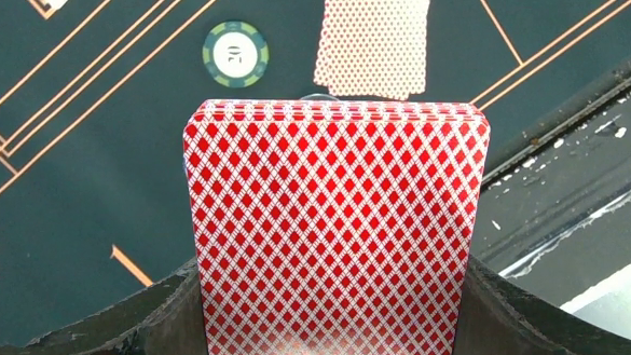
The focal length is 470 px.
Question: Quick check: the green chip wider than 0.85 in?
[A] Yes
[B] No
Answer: [A]

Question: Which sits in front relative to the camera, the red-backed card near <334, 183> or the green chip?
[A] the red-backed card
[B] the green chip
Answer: [A]

